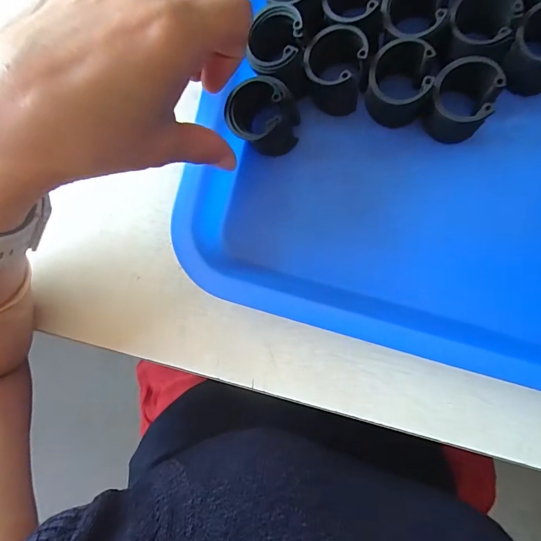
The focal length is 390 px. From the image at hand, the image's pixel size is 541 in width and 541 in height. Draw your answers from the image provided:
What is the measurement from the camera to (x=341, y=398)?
0.259 meters

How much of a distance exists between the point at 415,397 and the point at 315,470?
8.7 centimetres

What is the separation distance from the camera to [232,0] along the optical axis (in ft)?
0.530

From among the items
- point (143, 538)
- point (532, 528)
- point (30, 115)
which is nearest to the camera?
point (30, 115)

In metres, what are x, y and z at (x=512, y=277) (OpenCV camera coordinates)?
(0.148, 0.004, 0.236)

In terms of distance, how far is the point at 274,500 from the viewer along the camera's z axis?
19.5 centimetres

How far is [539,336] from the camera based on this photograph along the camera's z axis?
228 mm

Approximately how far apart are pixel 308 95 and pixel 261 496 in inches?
9.21

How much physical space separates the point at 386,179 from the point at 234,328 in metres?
0.144

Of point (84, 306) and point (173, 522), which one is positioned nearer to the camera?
point (173, 522)

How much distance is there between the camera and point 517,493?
1.052 m

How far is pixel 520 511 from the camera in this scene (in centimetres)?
104.3

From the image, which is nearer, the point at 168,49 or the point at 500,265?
the point at 168,49

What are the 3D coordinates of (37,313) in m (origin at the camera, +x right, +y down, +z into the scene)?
(-0.161, 0.030, 0.268)

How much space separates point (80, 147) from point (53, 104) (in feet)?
0.055

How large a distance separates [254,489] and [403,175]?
20.7cm

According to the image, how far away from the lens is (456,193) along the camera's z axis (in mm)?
246

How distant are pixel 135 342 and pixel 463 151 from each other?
0.253m

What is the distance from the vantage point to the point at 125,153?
166 mm

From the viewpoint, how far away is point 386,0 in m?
0.218

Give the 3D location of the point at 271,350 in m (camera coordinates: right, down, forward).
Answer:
(0.001, 0.054, 0.263)

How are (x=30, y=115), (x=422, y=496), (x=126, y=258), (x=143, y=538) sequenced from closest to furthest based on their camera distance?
(x=30, y=115)
(x=143, y=538)
(x=422, y=496)
(x=126, y=258)

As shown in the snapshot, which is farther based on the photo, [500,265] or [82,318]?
[82,318]
